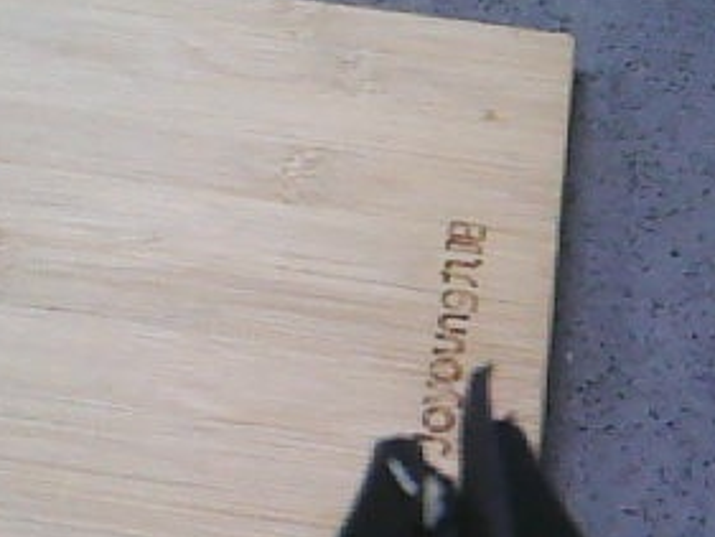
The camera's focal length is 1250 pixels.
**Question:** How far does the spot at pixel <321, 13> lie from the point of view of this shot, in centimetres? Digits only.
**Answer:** 38.0

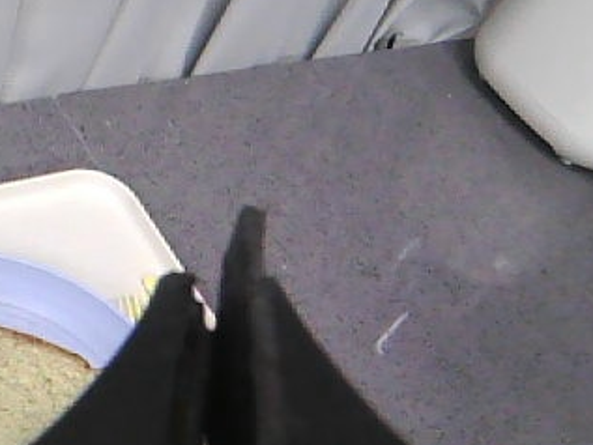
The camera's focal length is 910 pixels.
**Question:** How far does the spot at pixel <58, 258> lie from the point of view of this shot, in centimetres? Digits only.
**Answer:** 56.2

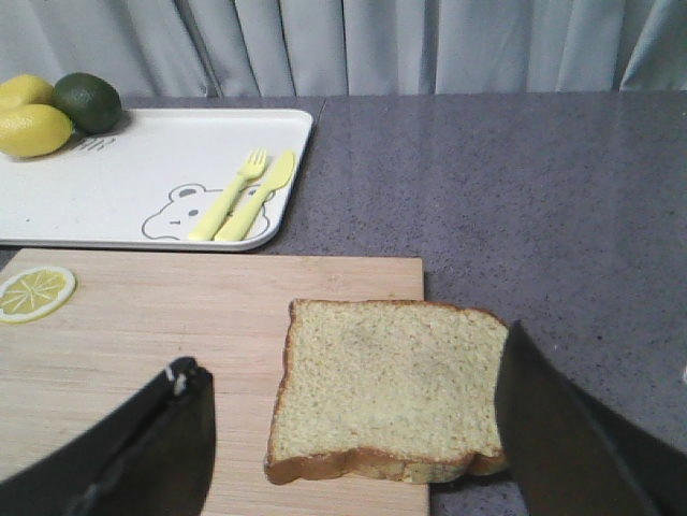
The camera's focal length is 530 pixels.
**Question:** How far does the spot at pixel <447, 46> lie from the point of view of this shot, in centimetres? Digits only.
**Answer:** 66.1

